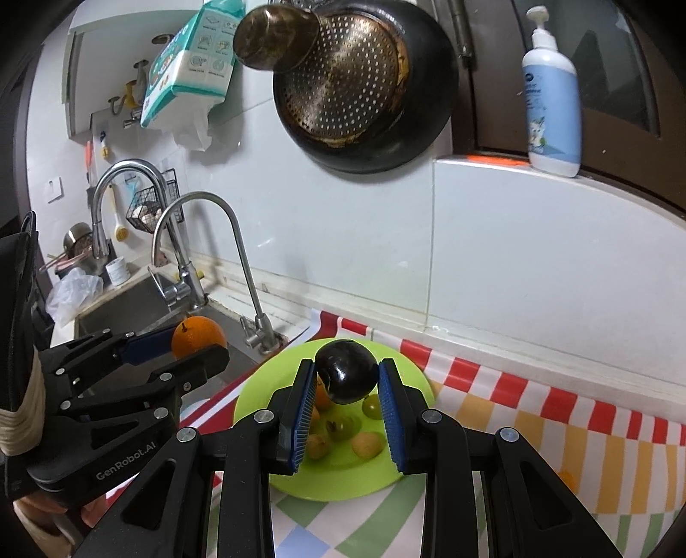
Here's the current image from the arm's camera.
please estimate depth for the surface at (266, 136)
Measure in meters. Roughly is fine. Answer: Seen from the camera, the surface at (266, 136) lies at a depth of 0.33 meters.
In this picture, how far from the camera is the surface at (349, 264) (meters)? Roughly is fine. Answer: The surface at (349, 264) sits 0.36 meters from the camera.
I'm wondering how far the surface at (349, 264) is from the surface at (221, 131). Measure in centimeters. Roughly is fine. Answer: The distance from the surface at (221, 131) to the surface at (349, 264) is 35 centimeters.
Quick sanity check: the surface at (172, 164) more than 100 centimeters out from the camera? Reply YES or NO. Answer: NO
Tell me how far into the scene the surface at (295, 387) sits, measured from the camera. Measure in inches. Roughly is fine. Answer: The surface at (295, 387) sits 4 inches from the camera.
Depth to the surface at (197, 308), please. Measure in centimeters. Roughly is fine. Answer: From where the picture was taken, the surface at (197, 308) is about 54 centimeters away.
